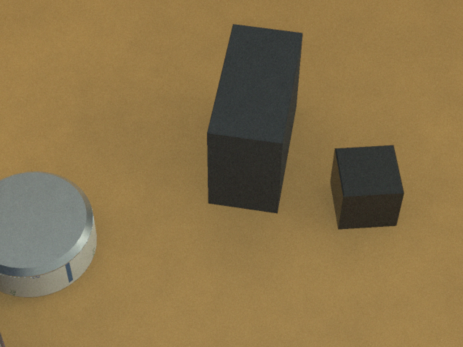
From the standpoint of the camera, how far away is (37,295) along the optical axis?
708 millimetres

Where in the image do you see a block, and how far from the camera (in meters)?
(366, 186), 0.721 meters

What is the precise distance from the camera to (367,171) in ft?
2.389

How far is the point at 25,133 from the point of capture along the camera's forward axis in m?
0.799

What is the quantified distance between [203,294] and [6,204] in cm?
14.5

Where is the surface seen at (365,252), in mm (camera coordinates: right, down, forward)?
(93, 55, 738)

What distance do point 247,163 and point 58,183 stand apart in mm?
129

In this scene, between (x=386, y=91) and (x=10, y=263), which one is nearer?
(x=10, y=263)

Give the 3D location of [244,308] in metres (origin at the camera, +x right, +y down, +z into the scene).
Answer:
(0.008, 0.090, 0.711)

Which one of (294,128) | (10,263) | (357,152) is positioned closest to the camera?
(10,263)

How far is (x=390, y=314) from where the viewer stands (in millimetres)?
710

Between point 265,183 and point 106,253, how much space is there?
0.119 m

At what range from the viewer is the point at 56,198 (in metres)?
0.721

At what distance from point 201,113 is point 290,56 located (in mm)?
104

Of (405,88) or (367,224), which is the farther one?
(405,88)

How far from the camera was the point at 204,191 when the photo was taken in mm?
769

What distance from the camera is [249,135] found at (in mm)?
695

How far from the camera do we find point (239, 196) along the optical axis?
748mm
